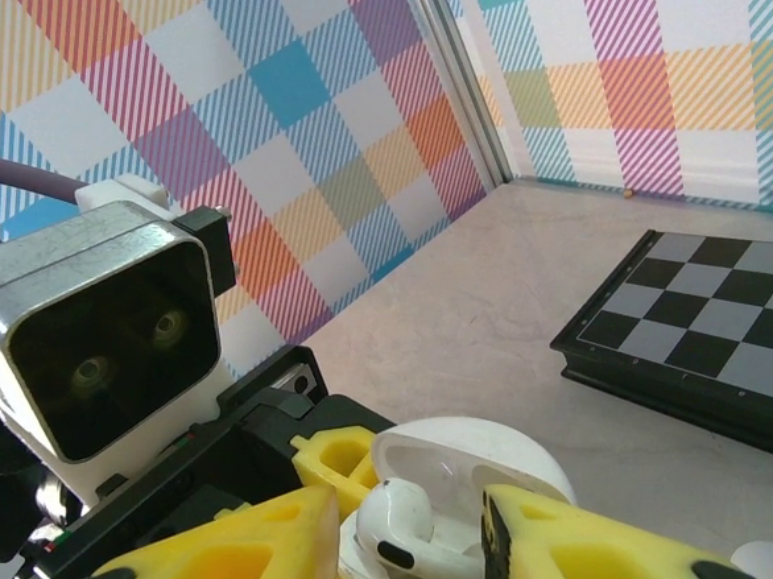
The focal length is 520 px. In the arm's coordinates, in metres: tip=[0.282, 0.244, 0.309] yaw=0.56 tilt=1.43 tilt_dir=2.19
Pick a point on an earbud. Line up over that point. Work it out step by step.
Earbud: pixel (402, 520)
Spot straight below the gripper: (425, 533)
Gap right in the picture ≈ -0.004 m
Gap up in the picture ≈ 0.003 m
Picture right, in the arm's axes = (cos(yaw), sin(yaw)) = (cos(0.56), sin(0.56)) = (0.847, 0.531)
Picture up, in the arm's axes = (-sin(yaw), cos(yaw)) = (-0.531, 0.847)
Move = gap right * picture right + gap up * picture up = -0.004 * (0.847, 0.531) + 0.003 * (-0.531, 0.847) = (-0.005, 0.000) m
Target = tip + move = (0.282, 0.244) + (-0.005, 0.000) = (0.277, 0.244) m
Length of the move = sqrt((-0.005)^2 + 0.000^2) = 0.005 m
Lined up before moving (within 0.02 m)? 0.005 < 0.02, so yes
